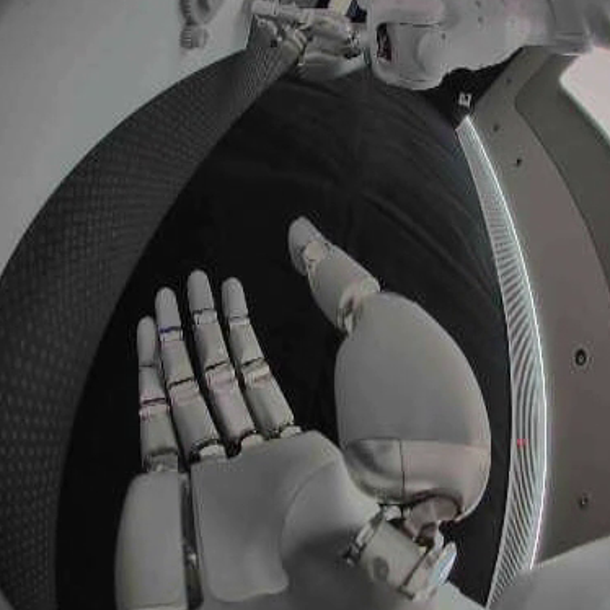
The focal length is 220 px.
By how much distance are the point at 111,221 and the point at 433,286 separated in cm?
93.3

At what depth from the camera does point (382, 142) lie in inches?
38.70

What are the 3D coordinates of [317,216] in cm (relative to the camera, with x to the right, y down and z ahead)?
(4.1, -23.8, 71.2)

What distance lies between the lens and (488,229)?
1166mm

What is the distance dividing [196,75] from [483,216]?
5.585ft

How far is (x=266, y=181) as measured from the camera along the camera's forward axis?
2.283ft

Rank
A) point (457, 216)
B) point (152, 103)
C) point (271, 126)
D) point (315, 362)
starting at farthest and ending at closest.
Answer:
point (457, 216) > point (271, 126) > point (315, 362) > point (152, 103)

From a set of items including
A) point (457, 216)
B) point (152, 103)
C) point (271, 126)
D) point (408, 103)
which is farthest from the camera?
point (408, 103)

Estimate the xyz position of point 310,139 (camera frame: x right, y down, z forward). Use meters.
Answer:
(0.025, -0.555, 0.825)

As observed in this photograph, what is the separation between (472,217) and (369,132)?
760 mm

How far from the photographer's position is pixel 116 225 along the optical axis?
167 mm

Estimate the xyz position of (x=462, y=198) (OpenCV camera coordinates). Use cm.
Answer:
(98.9, -53.9, 111.8)

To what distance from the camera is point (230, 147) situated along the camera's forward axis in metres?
0.70

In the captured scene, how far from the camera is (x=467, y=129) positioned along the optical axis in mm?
1583

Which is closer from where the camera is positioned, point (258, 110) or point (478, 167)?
point (258, 110)

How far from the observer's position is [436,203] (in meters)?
0.98

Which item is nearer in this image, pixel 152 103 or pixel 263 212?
pixel 152 103

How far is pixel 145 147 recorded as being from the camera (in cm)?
16.5

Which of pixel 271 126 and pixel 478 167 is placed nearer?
pixel 271 126

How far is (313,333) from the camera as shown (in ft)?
1.93

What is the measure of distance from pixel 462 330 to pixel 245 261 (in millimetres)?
853

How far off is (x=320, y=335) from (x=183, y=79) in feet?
1.73

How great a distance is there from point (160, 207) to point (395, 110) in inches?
60.93
